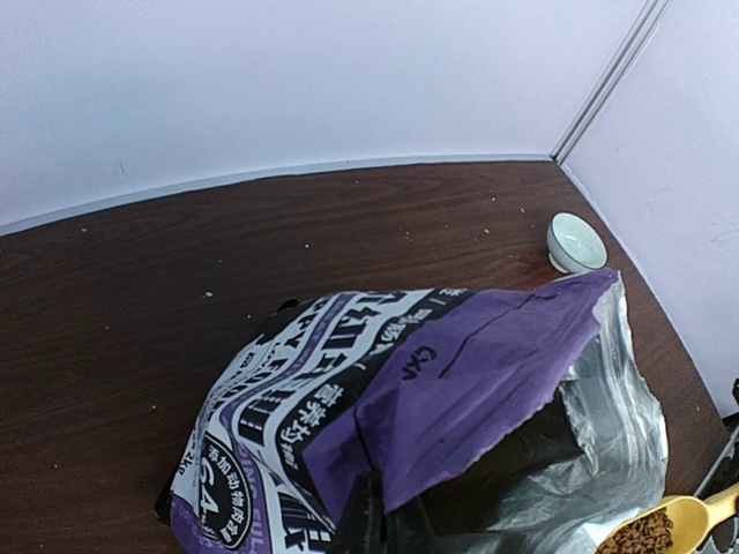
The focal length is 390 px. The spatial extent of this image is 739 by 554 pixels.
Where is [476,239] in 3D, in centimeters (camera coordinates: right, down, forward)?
(14.7, -7.5, 57.4)

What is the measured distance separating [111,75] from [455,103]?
0.52m

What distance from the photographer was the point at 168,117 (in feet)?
1.36

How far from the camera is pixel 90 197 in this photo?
17.30 inches

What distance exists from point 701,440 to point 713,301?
269 millimetres

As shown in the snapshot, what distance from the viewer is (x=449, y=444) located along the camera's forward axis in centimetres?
7.8

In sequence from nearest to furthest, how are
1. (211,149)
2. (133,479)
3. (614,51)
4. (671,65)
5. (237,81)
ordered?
(133,479) → (237,81) → (211,149) → (671,65) → (614,51)

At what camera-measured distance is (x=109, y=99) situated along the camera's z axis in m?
0.35

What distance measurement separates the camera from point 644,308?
605 millimetres

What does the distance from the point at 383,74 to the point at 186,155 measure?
301 mm

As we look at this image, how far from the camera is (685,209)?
58.8 cm

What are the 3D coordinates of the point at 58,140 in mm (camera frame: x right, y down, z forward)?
(-407, -188, 351)

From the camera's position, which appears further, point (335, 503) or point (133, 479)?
point (133, 479)

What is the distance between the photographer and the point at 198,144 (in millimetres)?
470

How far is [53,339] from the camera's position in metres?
0.33

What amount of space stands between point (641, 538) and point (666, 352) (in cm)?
46.6

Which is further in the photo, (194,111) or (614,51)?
(614,51)
